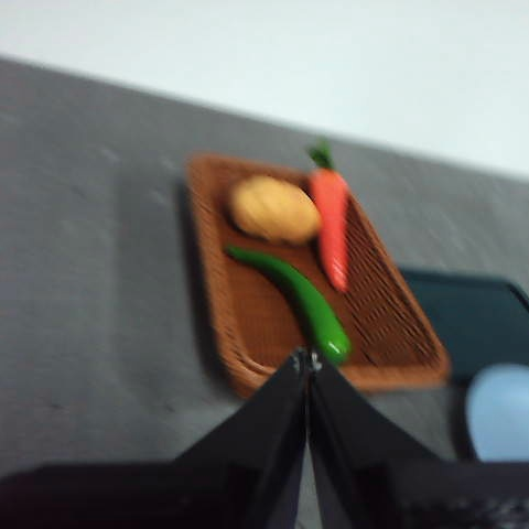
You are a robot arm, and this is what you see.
> Along the horizontal axis of the image, is the wicker basket at [398, 349] left or right of the potato at [272, 209]?
right
> With respect to the carrot at [328, 190], what is the relative position of the wicker basket at [398, 349] along the camera's left/right, up/down and forward/back axes? (Unit: inches)
2.2 inches to the right, 6.2 inches down and 3.9 inches back
> Regarding the picture, is the green pepper at [328, 336] down or up from the potato at [272, 209]?
down
> Does the potato at [272, 209] span less than 5 inches in width? Write 1 for yes and 0 for no.
1
